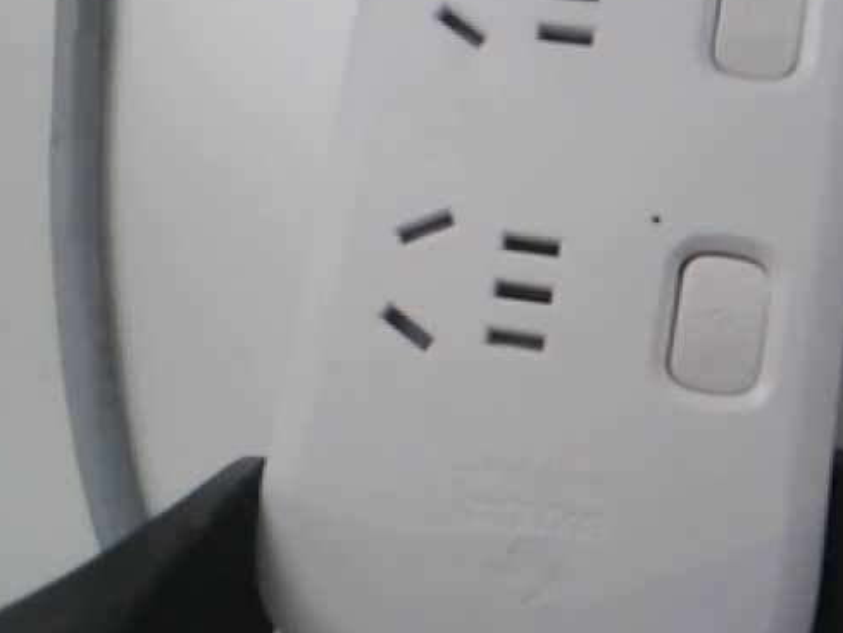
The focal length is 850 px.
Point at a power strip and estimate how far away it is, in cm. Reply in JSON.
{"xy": [552, 414], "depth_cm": 10.3}
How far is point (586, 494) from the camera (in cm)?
10.1
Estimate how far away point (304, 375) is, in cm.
10.7
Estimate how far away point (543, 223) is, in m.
0.107
